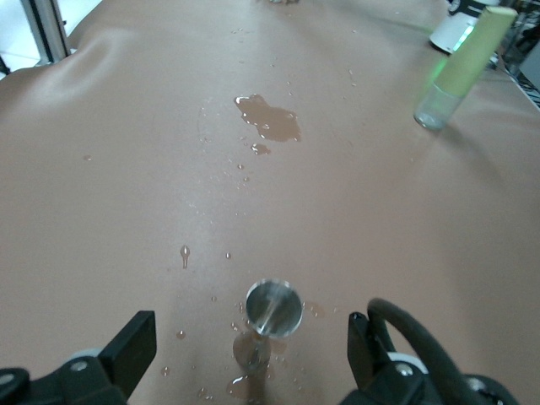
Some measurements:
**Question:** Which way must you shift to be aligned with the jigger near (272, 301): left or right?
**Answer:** Right.

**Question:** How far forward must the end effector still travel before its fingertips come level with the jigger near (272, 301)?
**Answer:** Roughly 4.4 inches.

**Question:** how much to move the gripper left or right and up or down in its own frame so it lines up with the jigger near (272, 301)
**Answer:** 0.4 inches to the right and 1.2 inches down.

